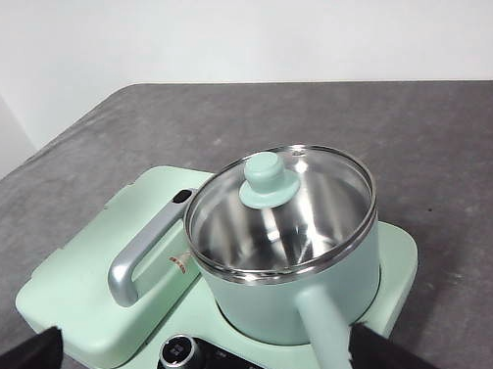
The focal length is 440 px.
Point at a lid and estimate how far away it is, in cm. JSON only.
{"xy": [286, 210], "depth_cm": 35.2}
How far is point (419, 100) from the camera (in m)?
0.67
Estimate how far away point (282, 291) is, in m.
0.32
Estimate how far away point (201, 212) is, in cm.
40.4
